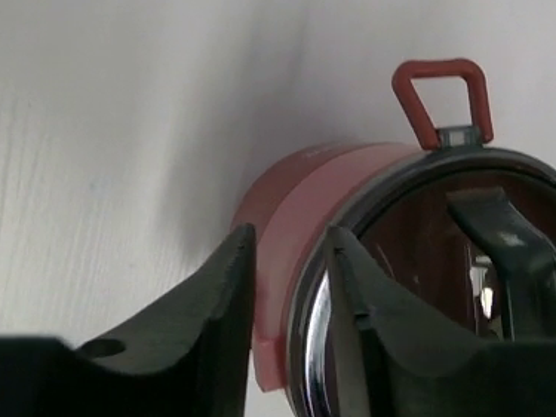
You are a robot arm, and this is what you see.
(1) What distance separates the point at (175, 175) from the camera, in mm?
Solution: 359
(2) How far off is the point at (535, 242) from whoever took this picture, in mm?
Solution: 187
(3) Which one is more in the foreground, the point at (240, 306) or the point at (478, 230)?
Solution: point at (240, 306)
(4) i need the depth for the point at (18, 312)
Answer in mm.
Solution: 347
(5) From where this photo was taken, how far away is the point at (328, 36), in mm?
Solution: 372
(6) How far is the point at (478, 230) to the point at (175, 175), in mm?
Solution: 213
